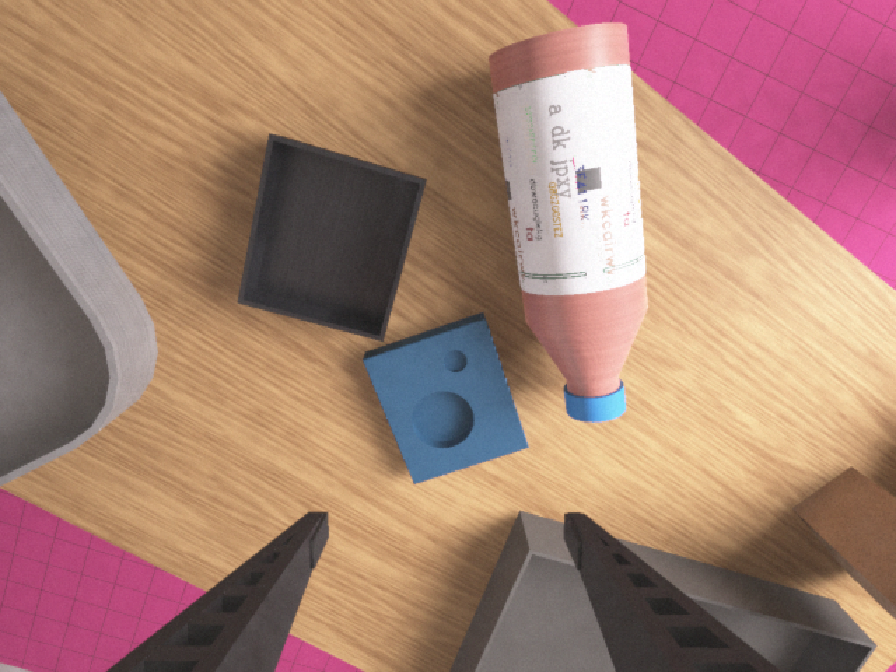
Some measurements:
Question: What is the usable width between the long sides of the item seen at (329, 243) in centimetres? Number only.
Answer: 6.8

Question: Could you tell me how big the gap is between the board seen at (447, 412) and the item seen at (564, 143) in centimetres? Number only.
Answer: 2.1

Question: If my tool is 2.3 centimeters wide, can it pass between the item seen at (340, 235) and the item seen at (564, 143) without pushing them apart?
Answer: Yes.

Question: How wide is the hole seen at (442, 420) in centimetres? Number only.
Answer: 3.4

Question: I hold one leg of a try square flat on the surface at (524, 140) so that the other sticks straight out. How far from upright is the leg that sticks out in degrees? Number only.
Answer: 49

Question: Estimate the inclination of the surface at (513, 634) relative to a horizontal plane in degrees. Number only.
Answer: 0

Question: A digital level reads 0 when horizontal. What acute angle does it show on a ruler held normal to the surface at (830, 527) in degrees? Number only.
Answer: 0

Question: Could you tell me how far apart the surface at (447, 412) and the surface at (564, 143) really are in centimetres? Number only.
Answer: 15.7

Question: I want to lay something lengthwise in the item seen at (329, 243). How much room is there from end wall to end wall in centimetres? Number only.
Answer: 7.7

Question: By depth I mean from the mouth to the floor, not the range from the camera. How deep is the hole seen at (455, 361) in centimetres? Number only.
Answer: 0.4

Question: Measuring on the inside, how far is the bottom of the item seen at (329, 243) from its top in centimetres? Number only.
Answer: 2.2

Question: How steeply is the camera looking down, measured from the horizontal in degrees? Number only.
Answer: 73

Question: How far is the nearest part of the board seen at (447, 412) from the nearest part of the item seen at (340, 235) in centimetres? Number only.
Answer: 0.9

